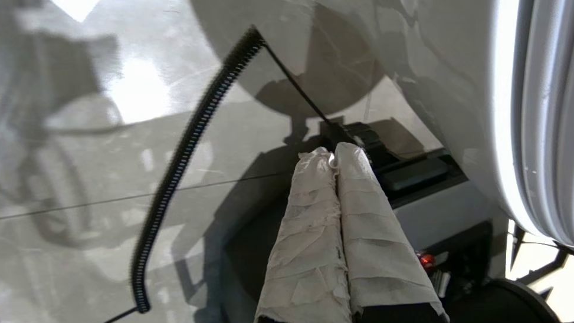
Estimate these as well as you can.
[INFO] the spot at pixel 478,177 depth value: 23.5 cm
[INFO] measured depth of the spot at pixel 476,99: 18.6 cm
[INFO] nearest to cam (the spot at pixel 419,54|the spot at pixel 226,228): the spot at pixel 419,54
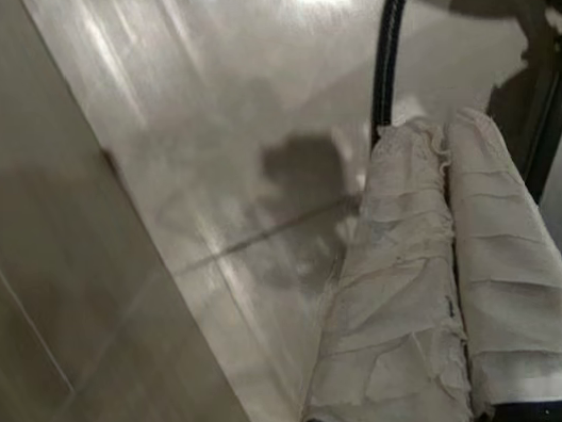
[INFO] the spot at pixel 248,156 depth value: 75.0 cm
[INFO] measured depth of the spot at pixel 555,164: 48.6 cm
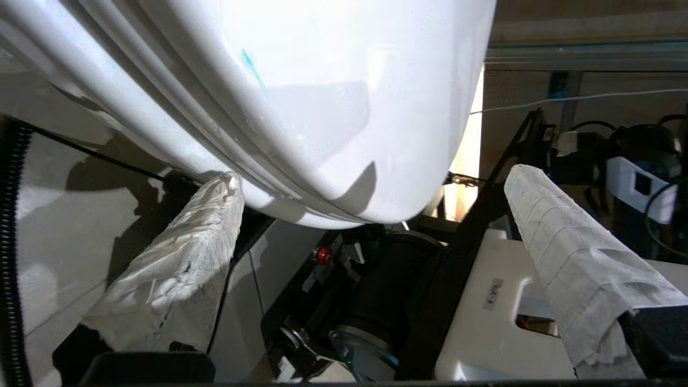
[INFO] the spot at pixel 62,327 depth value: 46.0 cm
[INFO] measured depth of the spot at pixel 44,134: 39.9 cm
